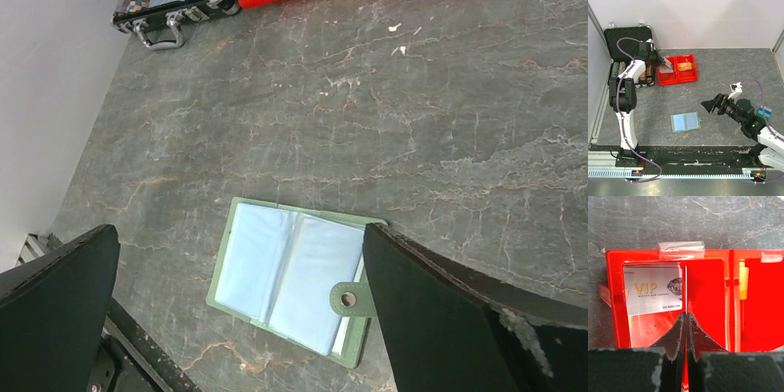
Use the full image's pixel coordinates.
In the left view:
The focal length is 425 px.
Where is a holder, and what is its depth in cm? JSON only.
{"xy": [239, 241], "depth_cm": 38.1}
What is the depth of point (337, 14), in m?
0.396
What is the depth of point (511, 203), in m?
0.251
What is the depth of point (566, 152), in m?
0.239
